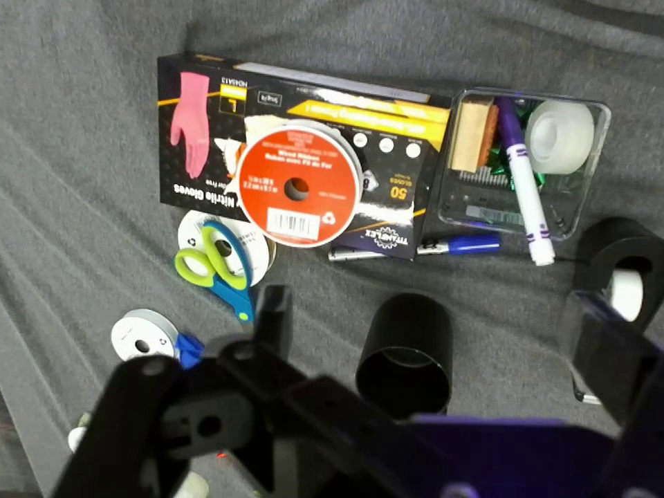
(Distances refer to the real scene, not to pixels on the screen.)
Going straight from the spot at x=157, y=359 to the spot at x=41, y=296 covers twenty-five inches.
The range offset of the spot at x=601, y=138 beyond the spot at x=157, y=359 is nine inches.
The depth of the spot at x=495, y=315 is twenty inches.
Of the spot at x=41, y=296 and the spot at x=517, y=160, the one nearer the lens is the spot at x=517, y=160.
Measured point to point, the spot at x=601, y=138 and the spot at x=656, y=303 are six inches apart.
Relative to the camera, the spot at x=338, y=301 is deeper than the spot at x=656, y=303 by six inches.
